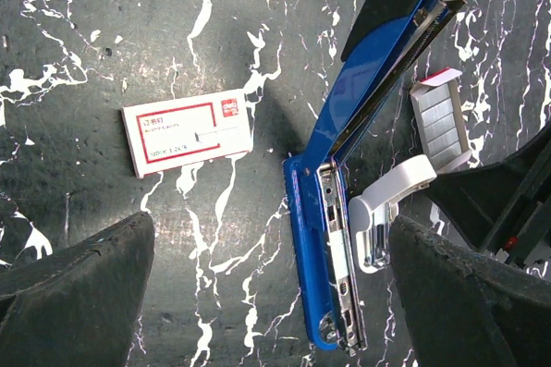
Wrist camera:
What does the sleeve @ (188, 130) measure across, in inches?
approximately 1.4 in

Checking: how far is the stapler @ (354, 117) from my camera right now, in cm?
approximately 21.6 cm

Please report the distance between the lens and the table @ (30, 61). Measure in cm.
approximately 19.8 cm

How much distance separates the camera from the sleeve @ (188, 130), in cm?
approximately 22.4 cm

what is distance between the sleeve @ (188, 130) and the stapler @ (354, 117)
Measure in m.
approximately 0.092 m

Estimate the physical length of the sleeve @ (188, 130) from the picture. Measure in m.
approximately 0.069 m

